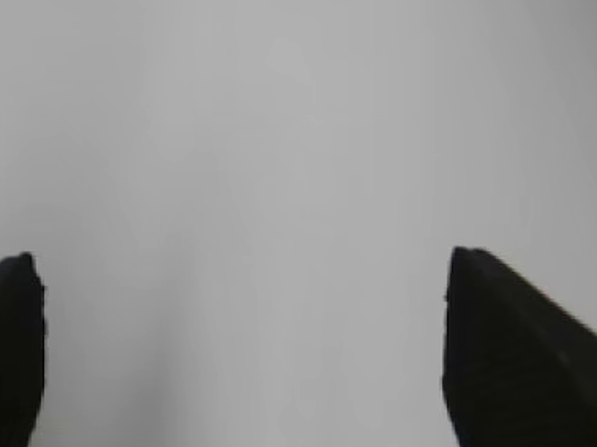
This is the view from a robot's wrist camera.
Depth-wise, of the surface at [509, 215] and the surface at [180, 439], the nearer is the surface at [180, 439].
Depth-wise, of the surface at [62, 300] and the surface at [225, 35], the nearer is the surface at [62, 300].
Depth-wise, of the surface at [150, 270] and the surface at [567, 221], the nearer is the surface at [150, 270].
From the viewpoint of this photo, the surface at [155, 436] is 338 millimeters away.
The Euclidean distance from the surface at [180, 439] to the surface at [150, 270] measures 79 millimeters.
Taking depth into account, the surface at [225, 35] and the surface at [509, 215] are 195 millimeters apart.
